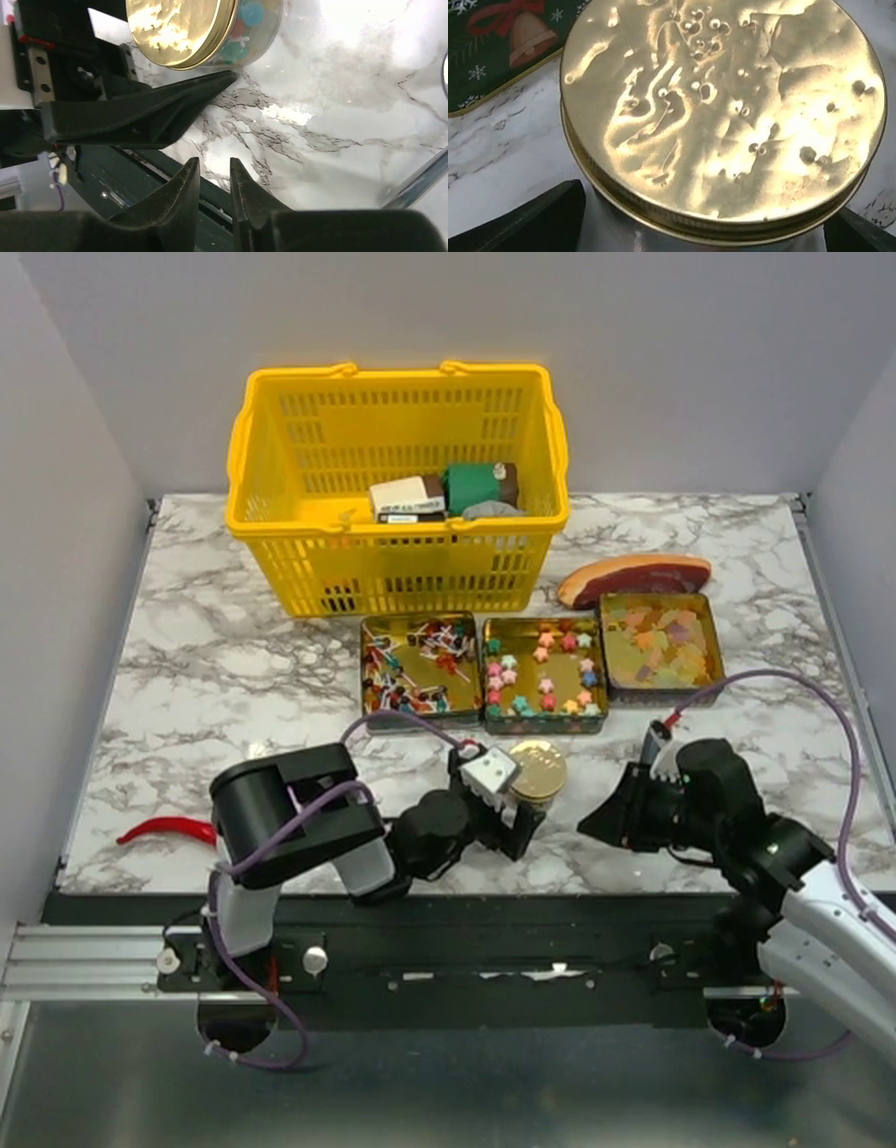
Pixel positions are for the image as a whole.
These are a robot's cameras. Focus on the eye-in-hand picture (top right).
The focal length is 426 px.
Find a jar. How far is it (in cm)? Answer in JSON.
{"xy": [720, 91], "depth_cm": 10.2}
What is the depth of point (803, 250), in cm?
15.7
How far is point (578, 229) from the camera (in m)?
0.142
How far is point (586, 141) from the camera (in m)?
0.092
